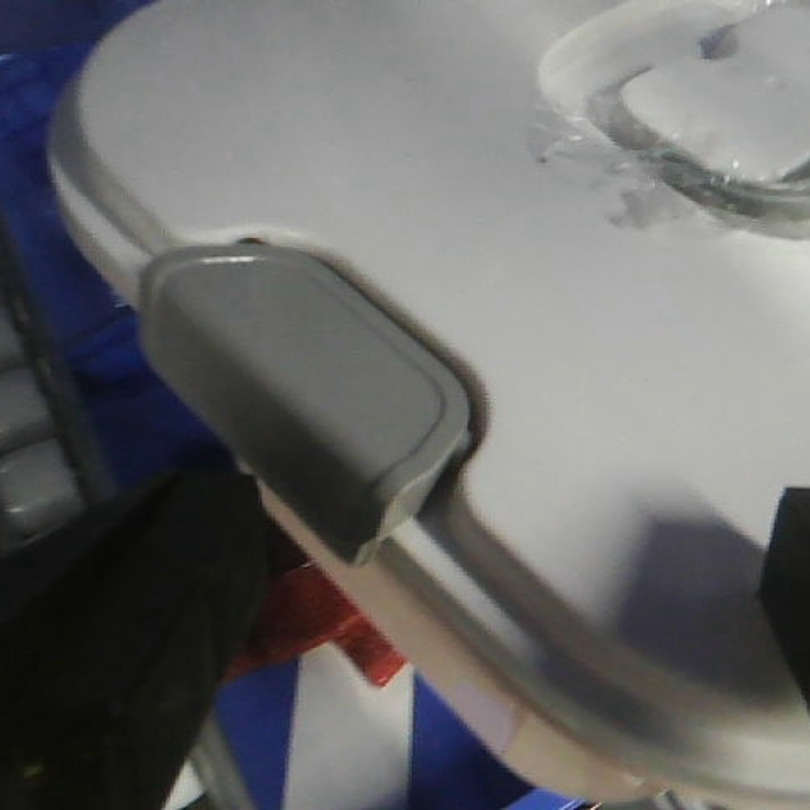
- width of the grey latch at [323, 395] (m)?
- 0.033 m.
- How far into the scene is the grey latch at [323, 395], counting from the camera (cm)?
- 12.7 cm.
